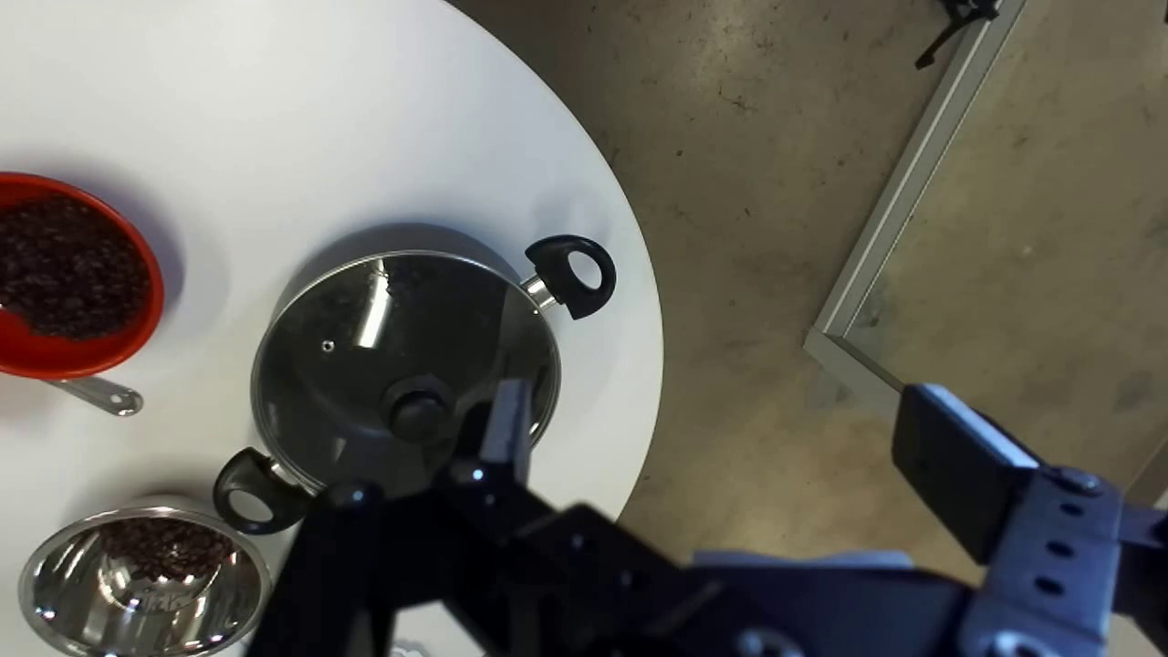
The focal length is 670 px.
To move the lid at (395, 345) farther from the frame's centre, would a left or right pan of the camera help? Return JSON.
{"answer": "right"}
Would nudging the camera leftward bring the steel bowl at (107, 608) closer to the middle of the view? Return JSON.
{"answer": "yes"}
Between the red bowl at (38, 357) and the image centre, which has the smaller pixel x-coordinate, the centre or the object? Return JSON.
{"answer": "the object"}
